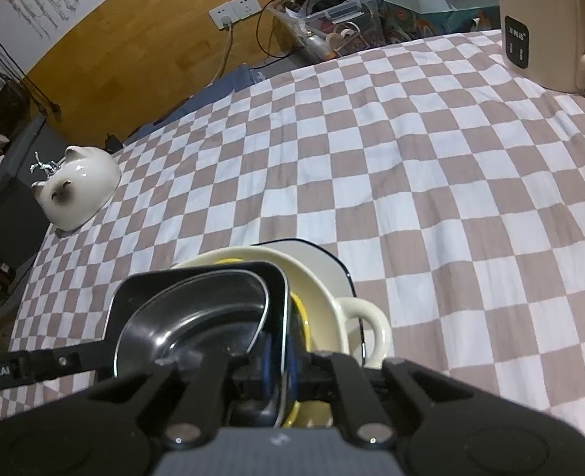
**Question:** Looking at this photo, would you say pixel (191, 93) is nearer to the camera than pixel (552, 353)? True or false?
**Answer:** False.

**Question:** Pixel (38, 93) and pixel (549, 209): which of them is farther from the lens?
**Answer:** Pixel (38, 93).

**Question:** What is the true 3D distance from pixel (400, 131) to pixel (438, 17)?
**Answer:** Roughly 49.6 cm.

